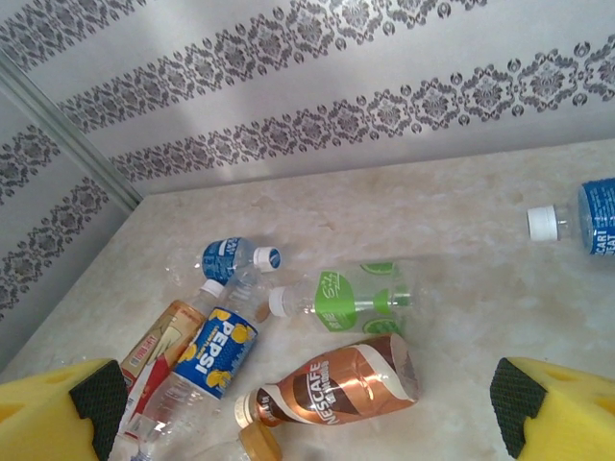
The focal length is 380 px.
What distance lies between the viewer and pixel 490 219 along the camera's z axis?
403 mm

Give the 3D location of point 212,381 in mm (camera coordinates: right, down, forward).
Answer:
(-92, 142, 364)

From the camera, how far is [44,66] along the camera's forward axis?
0.647 meters

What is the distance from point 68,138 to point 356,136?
1.933ft

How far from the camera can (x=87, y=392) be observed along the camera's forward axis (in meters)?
0.079

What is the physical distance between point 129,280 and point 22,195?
0.284 metres

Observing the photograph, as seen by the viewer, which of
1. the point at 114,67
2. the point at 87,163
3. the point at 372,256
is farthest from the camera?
the point at 87,163

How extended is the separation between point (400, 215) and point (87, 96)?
593 mm

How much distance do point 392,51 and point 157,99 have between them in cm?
39.3

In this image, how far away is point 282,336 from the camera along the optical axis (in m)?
0.418

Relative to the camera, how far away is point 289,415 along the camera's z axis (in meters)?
0.314

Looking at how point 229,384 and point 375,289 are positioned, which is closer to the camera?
point 375,289

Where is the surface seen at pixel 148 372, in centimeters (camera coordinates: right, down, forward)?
(-16.3, 14.1, 38.4)

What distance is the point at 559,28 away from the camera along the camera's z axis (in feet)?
1.197

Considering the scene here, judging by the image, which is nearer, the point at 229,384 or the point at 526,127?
the point at 229,384

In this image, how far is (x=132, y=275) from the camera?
64.2cm

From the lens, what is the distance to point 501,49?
39.6 centimetres
